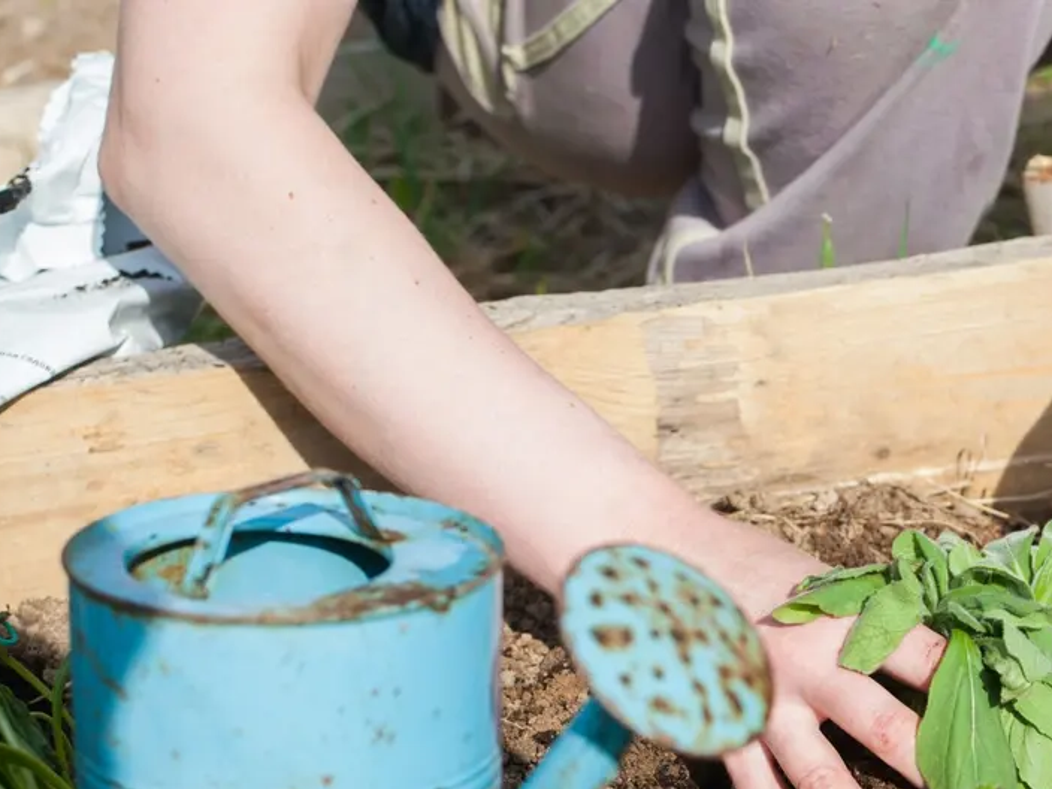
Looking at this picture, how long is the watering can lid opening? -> It's 15.6cm long.
